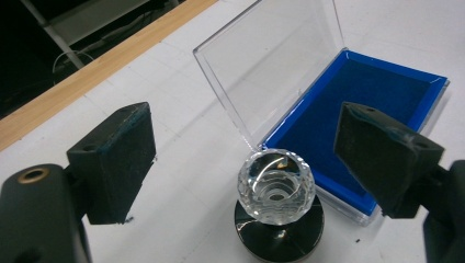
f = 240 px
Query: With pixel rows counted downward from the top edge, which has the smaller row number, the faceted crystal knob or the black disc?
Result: the faceted crystal knob
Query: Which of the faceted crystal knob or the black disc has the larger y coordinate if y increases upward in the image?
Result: the faceted crystal knob
